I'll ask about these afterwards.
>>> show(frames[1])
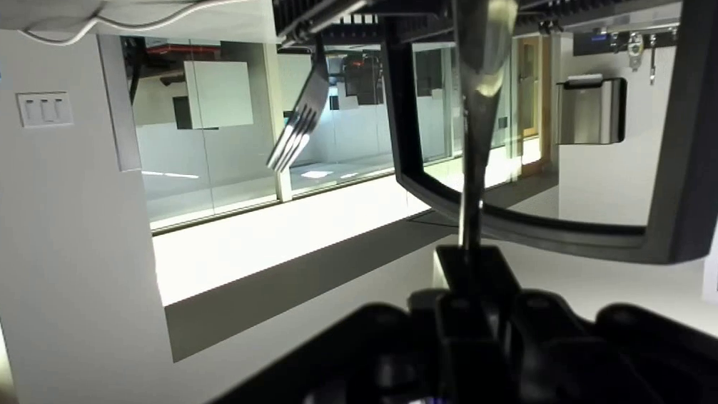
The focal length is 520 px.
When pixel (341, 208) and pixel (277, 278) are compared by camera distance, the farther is pixel (341, 208).
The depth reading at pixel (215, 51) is 4.44 m.
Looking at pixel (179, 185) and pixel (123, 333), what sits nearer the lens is pixel (123, 333).
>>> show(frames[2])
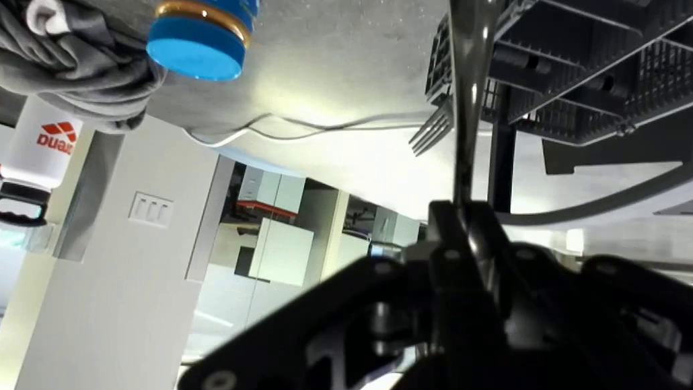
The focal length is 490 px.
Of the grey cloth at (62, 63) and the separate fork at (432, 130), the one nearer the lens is the separate fork.
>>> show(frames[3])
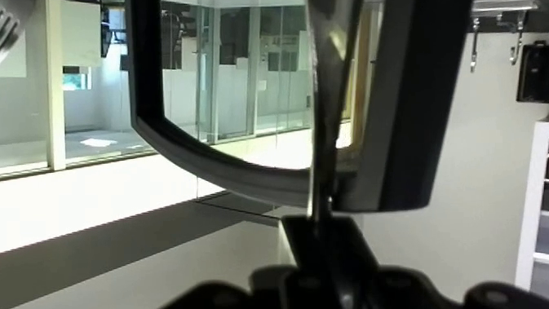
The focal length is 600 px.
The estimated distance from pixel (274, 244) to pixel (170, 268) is 1.06 m.
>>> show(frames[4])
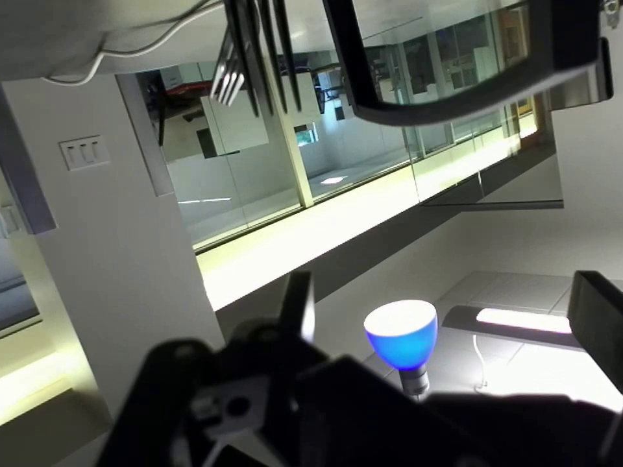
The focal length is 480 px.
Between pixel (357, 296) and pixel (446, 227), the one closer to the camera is pixel (357, 296).
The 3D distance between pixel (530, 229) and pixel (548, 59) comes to 3.62 m.
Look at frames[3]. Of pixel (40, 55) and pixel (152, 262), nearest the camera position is pixel (152, 262).
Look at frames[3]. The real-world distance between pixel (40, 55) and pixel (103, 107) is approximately 0.89 m.
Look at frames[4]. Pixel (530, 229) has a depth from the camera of 3.41 m.
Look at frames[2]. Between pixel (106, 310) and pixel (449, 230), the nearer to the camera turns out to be pixel (449, 230).
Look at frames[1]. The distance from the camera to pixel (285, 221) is 4.36 m.
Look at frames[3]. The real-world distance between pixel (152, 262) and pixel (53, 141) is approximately 1.96 m.
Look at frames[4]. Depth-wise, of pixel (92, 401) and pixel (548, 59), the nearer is pixel (548, 59).
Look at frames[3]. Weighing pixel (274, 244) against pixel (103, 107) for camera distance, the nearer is pixel (274, 244).
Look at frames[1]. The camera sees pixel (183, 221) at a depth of 4.39 m.
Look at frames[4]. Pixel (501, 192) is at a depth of 3.82 m.
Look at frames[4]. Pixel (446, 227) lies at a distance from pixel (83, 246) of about 2.50 m.
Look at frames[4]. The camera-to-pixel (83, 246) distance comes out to 1.97 m.
